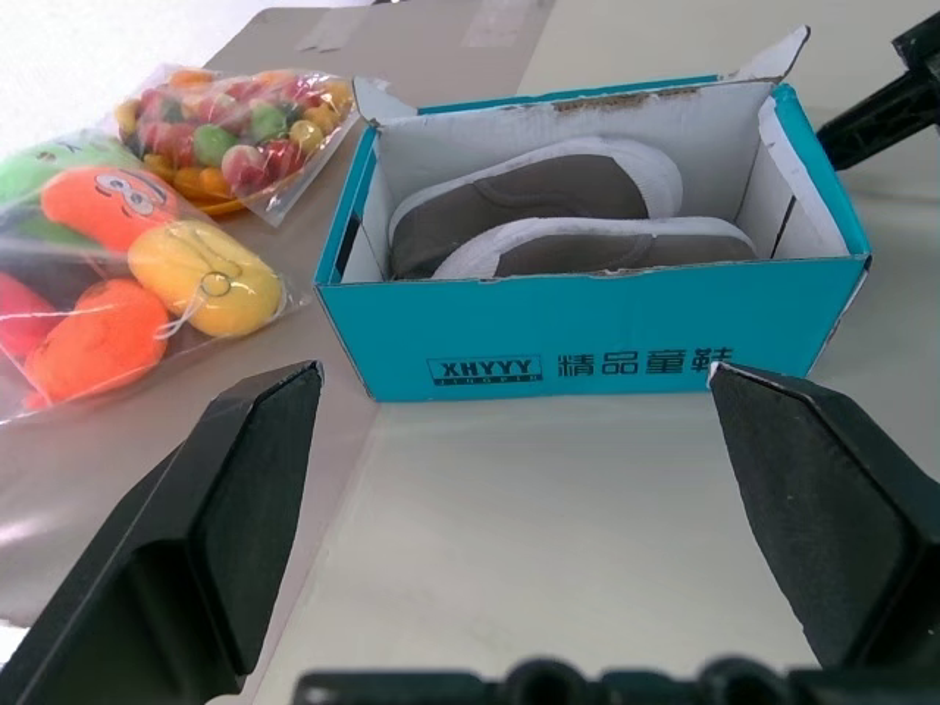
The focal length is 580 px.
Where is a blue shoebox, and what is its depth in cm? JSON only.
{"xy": [614, 331], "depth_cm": 24.1}
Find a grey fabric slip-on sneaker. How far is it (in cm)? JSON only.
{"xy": [585, 176], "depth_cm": 28.9}
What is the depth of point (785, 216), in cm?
26.4
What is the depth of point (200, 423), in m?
0.074
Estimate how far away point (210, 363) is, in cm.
35.0
